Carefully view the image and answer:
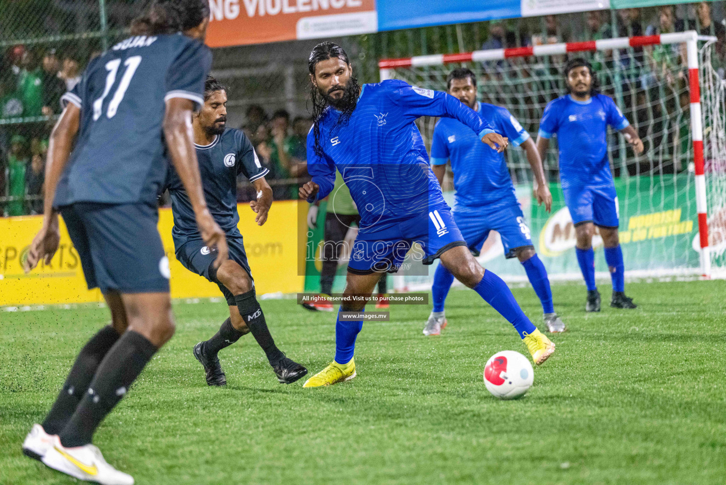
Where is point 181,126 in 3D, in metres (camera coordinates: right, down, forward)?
(-0.70, -0.45, 6.07)

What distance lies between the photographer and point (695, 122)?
19172mm

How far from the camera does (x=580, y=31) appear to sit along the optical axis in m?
24.8

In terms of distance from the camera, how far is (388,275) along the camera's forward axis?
77.3ft

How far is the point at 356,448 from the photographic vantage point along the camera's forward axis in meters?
6.66

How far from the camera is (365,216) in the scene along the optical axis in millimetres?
9695

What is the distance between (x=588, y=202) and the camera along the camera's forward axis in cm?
1583

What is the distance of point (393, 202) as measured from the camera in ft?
31.4

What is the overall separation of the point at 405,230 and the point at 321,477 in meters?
3.83

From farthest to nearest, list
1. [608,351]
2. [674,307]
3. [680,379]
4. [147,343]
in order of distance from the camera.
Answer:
1. [674,307]
2. [608,351]
3. [680,379]
4. [147,343]

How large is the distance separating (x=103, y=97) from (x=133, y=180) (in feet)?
1.56

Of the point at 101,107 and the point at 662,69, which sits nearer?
the point at 101,107

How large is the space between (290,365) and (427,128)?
16.9 metres

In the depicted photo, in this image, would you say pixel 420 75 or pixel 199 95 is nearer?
pixel 199 95

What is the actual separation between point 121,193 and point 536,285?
8.09 metres

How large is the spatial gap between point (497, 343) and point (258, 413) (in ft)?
14.7

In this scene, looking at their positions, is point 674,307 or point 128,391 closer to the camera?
point 128,391

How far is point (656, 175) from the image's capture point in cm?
2191

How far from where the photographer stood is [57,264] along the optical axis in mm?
22812

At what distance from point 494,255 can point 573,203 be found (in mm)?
6974

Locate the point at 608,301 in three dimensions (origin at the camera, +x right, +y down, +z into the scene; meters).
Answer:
(2.73, 0.66, 17.41)

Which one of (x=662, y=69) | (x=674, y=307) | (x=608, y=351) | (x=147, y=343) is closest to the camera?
(x=147, y=343)

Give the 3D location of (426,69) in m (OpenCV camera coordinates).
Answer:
(1.04, -2.82, 25.72)
